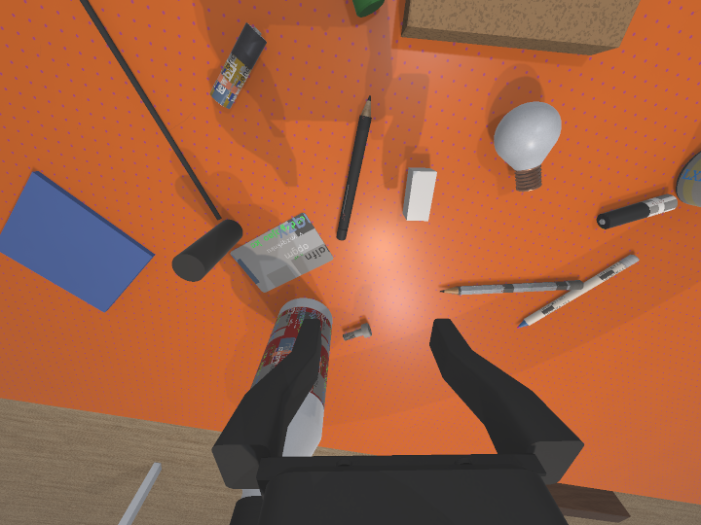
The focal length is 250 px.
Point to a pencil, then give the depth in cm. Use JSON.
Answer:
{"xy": [516, 288], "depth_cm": 25.4}

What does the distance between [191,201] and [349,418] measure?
35.1 centimetres

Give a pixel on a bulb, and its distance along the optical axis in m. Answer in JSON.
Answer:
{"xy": [528, 141], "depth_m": 0.165}

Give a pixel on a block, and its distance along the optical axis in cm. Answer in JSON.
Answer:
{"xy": [419, 193], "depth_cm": 20.0}

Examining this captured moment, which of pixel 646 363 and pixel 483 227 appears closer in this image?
pixel 483 227

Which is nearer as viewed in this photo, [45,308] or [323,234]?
[323,234]

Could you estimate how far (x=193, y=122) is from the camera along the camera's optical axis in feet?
0.634

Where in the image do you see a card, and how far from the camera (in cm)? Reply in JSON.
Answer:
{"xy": [282, 253], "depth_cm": 24.5}

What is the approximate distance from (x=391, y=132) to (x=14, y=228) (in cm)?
34.4

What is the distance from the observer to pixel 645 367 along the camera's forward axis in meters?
0.323

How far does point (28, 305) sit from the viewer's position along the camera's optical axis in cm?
27.7

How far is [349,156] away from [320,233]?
72 mm

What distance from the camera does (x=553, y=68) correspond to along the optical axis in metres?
0.177

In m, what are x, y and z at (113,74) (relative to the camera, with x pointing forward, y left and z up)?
(0.179, 0.167, 0.132)

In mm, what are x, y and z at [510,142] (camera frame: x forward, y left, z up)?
(171, -108, 81)

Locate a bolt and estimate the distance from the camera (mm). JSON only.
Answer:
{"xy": [358, 332], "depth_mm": 281}

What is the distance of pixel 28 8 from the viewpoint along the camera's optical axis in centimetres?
16.3

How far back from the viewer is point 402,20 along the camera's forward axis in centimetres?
16.5

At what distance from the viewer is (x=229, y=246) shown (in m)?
0.209

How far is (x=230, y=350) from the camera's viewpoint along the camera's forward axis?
30.9cm

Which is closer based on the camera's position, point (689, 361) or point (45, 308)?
point (45, 308)

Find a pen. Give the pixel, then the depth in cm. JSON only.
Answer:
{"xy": [354, 169], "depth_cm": 20.0}

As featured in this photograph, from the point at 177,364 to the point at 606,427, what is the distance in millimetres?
621
